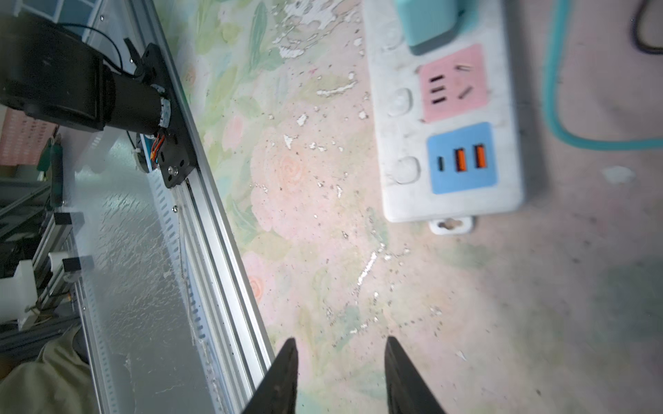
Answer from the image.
Am I, at my fingertips, closer than 300 mm to the white power strip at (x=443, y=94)? Answer in JSON.
Answer:
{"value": true}
Check whether the teal plug lies right of the TCP. Answer in JSON.
Answer:
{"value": true}
Along the line the hand is pointing, how far ahead of the fingertips does the teal plug lie? Answer in mm. Answer in JSON.
Answer:
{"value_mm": 89}
tell me up or down in the wrist image to point at the teal plug
Answer in JSON.
Answer:
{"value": "up"}
